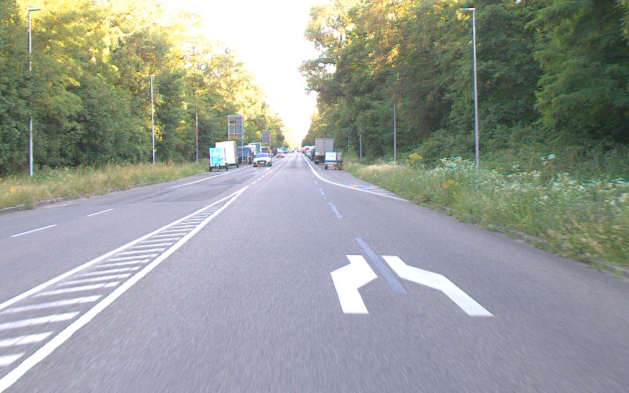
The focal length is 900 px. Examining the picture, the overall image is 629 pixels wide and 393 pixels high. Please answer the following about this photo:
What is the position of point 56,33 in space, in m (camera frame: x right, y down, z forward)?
(-15.09, -9.10, 51.89)

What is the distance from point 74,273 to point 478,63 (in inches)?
1609

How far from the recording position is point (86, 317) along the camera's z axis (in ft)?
28.8

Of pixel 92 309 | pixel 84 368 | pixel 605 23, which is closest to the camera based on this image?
pixel 84 368

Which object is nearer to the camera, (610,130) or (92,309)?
(92,309)

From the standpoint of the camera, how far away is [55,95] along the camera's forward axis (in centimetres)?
5464

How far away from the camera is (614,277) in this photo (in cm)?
1194

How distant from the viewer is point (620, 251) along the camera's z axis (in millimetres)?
13073

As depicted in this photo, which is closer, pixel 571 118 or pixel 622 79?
pixel 622 79

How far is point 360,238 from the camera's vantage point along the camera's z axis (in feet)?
56.2

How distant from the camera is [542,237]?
15705 mm

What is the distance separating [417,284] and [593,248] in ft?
12.9

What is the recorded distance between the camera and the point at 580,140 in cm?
3321

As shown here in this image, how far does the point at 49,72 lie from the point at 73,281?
4124cm

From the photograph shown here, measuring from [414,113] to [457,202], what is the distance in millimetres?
51414

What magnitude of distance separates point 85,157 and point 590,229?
153 ft

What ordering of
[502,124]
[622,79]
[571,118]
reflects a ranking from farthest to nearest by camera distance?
[502,124] > [571,118] > [622,79]

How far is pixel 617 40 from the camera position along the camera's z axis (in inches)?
1186

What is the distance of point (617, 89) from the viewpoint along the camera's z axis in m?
34.0

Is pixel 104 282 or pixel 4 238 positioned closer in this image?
pixel 104 282

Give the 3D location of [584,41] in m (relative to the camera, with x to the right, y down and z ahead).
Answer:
(9.32, -5.08, 30.72)

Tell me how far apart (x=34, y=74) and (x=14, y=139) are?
379 cm

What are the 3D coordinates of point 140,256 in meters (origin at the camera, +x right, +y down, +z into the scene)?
(-2.70, 0.88, 13.97)
